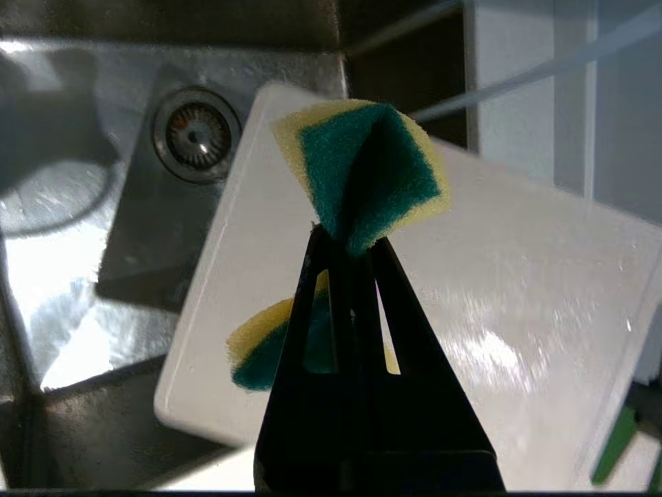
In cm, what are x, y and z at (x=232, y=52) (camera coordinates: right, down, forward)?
(-12.5, -24.7, 56.6)

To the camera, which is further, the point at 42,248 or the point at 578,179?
the point at 578,179

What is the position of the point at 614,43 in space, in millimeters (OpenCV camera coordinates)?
(344, -249, 564)

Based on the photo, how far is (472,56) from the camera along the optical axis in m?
0.523

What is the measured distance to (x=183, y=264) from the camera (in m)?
0.550

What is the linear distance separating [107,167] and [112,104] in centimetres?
7.0

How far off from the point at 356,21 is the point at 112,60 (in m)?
0.290

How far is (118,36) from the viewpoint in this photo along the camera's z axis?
0.473m

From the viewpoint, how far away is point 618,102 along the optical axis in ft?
1.893

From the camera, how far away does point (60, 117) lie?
1.512ft

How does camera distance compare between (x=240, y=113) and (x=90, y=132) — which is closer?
(x=90, y=132)

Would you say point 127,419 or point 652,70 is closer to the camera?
point 127,419

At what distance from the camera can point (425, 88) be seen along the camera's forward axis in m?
0.576

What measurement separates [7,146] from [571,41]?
26.34 inches

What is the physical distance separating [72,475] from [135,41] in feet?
1.442

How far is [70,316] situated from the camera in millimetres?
479

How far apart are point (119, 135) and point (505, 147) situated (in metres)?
0.456

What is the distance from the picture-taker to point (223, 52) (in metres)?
0.559

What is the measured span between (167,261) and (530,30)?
53.3cm

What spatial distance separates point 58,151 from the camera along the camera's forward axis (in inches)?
18.23

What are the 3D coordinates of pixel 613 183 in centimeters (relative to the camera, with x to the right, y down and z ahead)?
(36.7, -8.4, 60.2)
